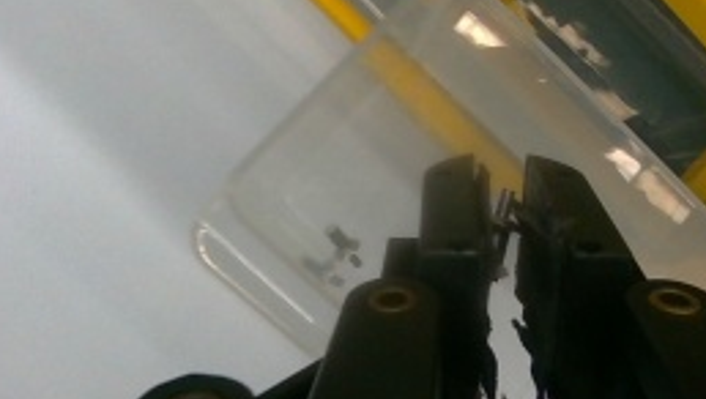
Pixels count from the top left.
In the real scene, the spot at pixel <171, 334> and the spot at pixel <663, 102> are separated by 25 cm, point to point.
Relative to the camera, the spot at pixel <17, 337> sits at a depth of 30 cm.
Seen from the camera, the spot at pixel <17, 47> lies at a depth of 31 cm.
